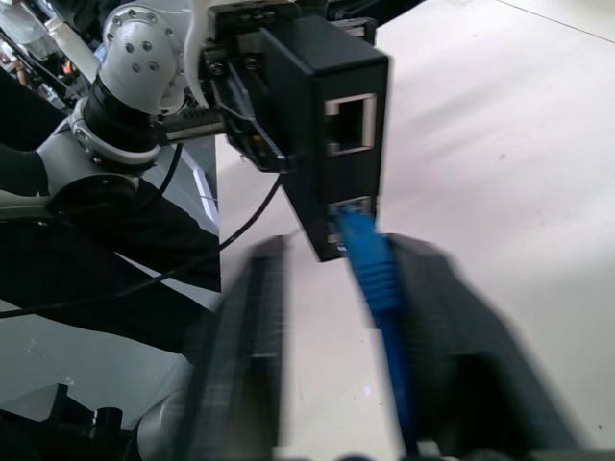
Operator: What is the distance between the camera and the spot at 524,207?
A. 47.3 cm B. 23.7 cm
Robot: B
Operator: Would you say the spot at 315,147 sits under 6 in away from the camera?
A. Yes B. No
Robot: A
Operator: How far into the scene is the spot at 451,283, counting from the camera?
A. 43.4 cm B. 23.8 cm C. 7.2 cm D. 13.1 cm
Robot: C
